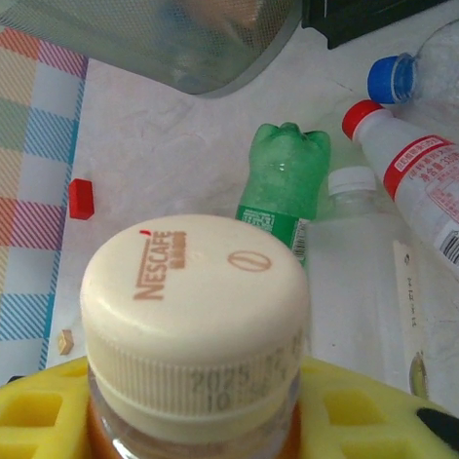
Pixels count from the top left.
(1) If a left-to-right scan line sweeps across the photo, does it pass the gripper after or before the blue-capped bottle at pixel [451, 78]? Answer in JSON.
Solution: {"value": "before"}
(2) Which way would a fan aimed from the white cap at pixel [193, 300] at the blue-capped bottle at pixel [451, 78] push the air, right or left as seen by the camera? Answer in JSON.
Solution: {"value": "right"}
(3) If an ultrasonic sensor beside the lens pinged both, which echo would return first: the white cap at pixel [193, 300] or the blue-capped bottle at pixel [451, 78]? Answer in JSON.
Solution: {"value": "the white cap"}
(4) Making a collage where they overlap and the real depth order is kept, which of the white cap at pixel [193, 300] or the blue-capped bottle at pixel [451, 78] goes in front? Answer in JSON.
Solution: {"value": "the white cap"}
